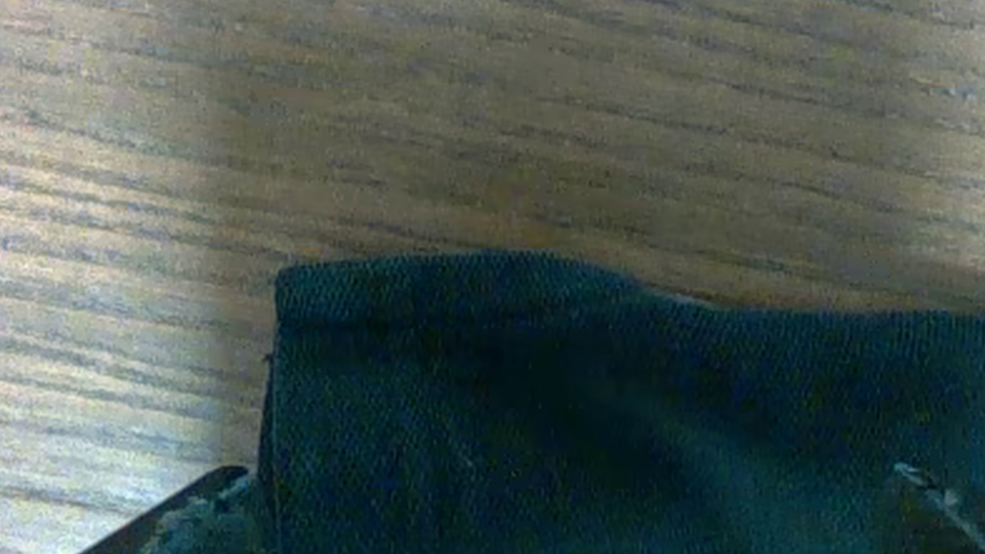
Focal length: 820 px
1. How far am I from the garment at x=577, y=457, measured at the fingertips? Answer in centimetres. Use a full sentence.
From the fingertips, the distance to the garment at x=577, y=457 comes to 2.4 centimetres.
